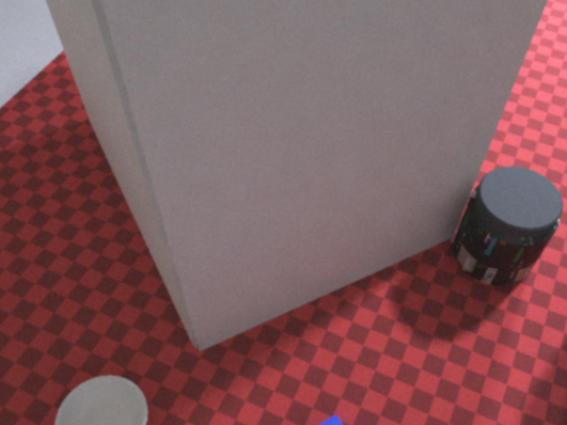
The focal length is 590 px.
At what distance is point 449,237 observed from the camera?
0.64 meters

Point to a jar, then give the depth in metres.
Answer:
(507, 225), 0.535 metres

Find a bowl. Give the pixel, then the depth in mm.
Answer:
(100, 420), 519 mm

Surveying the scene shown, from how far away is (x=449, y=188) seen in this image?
0.56m

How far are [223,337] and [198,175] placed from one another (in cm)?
23.2

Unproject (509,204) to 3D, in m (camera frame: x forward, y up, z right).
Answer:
(0.548, 0.007, 0.211)

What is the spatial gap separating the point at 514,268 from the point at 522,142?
22.5 centimetres

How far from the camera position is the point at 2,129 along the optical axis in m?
0.75

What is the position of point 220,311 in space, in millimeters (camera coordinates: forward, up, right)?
(526, -89, -56)

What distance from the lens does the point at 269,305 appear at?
562mm

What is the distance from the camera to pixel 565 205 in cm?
67.3

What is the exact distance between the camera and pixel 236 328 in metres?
0.56

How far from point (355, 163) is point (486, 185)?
0.17 meters

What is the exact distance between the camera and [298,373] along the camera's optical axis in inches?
21.62

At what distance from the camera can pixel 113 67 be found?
12.08 inches
